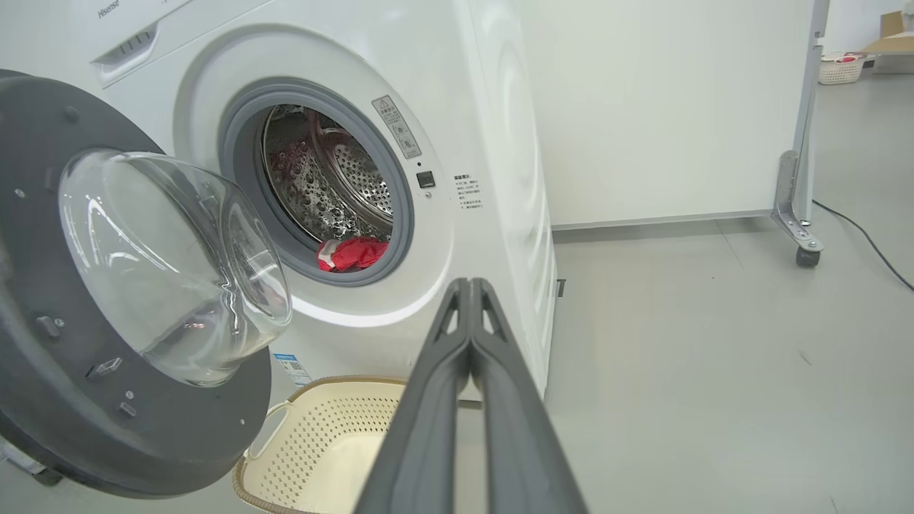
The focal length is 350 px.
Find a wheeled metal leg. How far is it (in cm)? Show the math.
Location: (785, 218)
Edges: (779, 165), (806, 266)
Size in the image = √((806 - 779)² + (266 - 165)²) = 105 px
Actual size ≈ 23.8 cm
Depth = focal length × actual size / size in the image = 350 × 23.8 / 105 = 79.3 cm
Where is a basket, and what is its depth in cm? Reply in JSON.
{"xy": [303, 475], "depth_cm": 58.4}
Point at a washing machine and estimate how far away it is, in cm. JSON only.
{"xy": [350, 104], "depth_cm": 40.6}
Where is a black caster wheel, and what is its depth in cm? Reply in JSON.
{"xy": [807, 258], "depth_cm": 72.9}
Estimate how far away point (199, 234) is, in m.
0.348
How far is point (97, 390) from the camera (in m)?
0.224
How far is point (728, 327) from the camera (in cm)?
66.7
